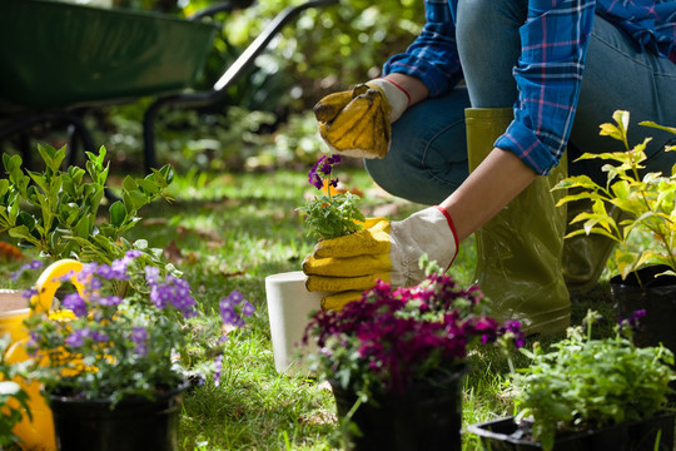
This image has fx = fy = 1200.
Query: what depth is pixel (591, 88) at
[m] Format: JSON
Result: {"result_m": 1.75}
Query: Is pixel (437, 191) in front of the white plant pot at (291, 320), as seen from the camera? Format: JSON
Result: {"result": false}
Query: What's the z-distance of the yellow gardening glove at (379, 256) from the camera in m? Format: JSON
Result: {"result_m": 1.53}
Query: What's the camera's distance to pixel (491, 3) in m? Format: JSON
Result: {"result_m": 1.73}
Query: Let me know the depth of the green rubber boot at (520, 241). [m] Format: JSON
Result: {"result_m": 1.78}
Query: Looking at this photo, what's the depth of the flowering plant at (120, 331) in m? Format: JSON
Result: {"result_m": 1.29}
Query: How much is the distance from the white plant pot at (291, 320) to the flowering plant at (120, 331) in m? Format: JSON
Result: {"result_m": 0.34}
